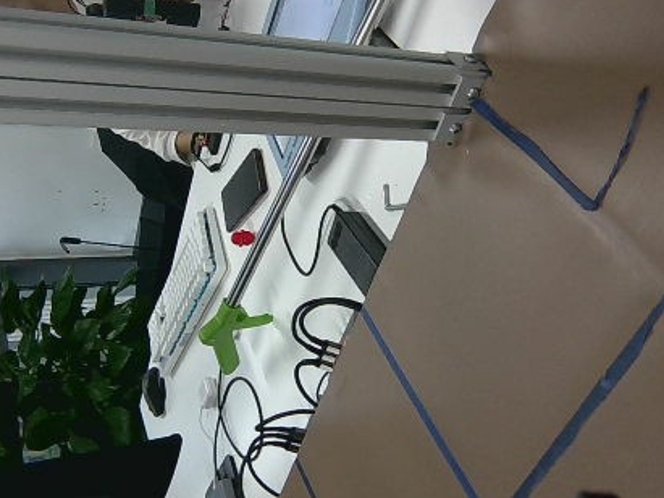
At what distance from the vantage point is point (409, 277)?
0.656 metres

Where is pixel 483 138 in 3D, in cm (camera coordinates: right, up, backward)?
(11.2, 8.2, -56.6)

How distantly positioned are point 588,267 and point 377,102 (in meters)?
0.178

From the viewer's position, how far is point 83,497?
102.7 cm

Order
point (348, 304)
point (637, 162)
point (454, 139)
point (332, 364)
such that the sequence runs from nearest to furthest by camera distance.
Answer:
point (637, 162)
point (454, 139)
point (348, 304)
point (332, 364)

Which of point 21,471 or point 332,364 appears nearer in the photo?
point 332,364

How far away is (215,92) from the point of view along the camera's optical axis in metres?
0.472

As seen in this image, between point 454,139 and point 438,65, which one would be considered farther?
point 454,139

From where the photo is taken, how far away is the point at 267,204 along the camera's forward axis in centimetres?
110.1

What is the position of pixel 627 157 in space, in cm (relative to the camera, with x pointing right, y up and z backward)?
(17.5, 5.4, -45.8)

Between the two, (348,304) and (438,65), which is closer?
(438,65)

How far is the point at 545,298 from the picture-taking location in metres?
0.521

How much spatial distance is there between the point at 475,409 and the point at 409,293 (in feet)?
0.388

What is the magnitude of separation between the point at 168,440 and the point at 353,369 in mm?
393

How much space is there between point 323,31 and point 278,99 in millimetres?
402

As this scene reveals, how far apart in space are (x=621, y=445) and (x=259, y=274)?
713 mm

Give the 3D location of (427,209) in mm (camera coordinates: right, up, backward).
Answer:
(79, 33, -631)

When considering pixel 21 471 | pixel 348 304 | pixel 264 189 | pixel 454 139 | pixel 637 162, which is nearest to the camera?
pixel 637 162

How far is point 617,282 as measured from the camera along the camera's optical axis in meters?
0.468

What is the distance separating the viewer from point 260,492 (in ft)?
3.637

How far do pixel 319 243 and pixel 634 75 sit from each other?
1.773 ft

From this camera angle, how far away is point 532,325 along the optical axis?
53.2 cm

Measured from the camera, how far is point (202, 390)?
1.333m
